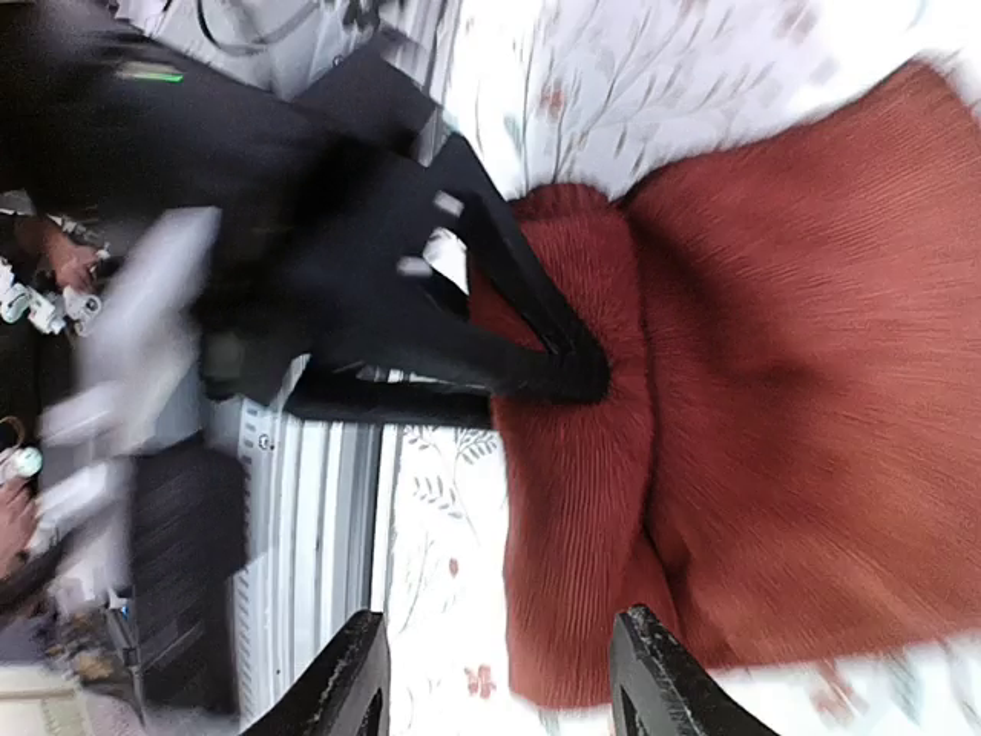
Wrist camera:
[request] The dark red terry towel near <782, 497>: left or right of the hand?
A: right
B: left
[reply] A
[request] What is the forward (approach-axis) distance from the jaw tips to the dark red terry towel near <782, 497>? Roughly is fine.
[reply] 3 centimetres
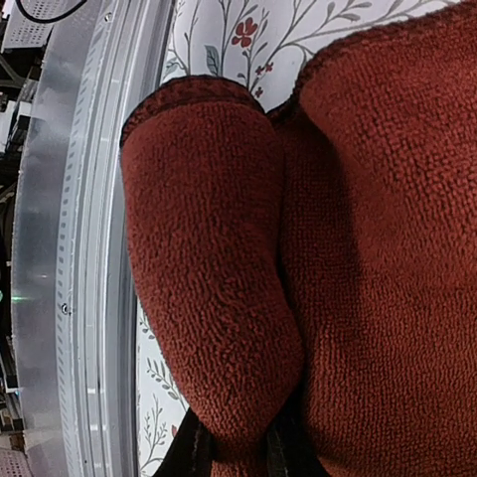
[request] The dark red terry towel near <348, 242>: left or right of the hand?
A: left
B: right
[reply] B
